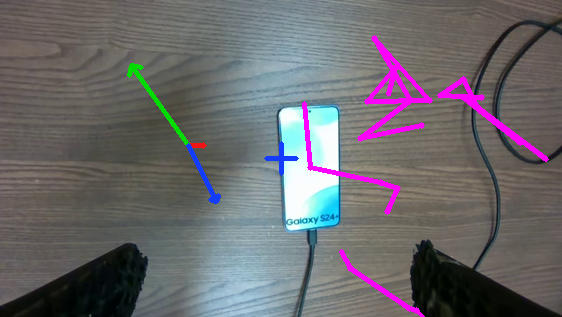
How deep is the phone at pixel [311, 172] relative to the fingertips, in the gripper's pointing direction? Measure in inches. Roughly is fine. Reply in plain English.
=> Approximately 10 inches.
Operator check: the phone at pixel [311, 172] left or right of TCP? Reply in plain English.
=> The phone at pixel [311, 172]? right.
